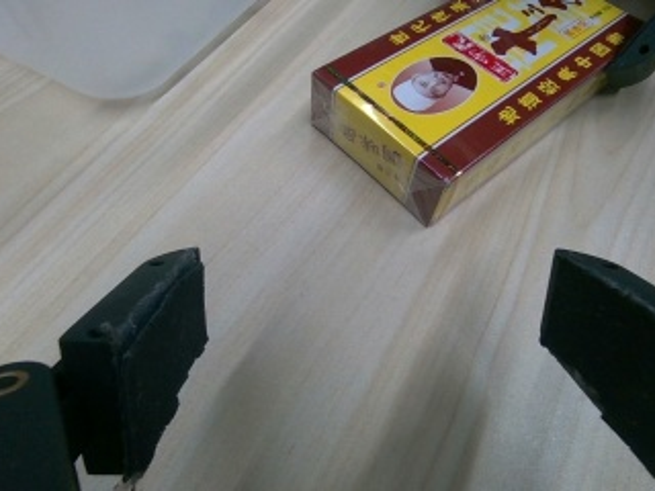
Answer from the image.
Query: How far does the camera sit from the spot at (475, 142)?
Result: 13.1cm.
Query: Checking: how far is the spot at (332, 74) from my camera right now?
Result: 14.4cm.
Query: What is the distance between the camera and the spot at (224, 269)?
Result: 13.4cm.
